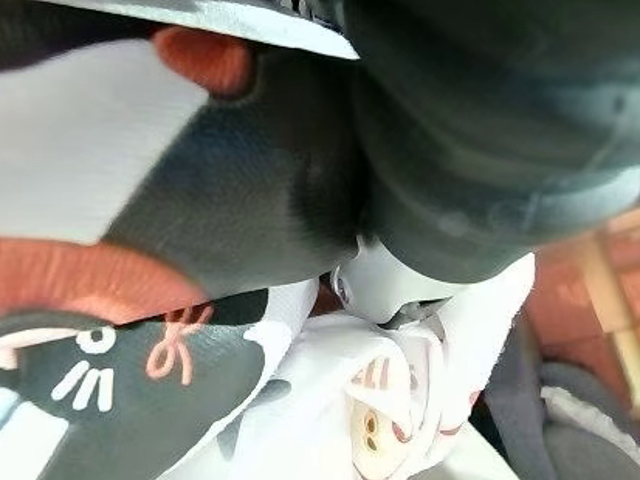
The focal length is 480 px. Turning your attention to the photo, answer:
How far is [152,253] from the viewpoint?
6.3 centimetres

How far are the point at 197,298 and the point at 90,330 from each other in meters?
0.015

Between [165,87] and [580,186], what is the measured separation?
0.178 ft

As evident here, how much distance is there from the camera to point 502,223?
0.071 meters

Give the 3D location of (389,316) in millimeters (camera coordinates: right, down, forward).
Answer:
(15, 17, 106)

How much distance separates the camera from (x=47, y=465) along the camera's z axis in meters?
0.063

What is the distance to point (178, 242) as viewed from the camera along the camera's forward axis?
6.4cm

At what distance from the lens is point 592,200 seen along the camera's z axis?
67 millimetres

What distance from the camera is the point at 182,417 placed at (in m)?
0.073

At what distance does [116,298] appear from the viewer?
6.1 cm

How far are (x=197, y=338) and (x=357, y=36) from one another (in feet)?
0.163

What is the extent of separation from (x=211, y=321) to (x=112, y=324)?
15mm

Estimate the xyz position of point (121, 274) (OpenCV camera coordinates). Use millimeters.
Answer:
(-26, 4, 61)

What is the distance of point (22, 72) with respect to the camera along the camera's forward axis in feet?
0.173

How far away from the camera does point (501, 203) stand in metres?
0.069

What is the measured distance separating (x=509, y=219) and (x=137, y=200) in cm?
5.1

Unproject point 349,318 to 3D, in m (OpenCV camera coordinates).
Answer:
(0.006, 0.017, 0.105)

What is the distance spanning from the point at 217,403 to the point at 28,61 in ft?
0.183
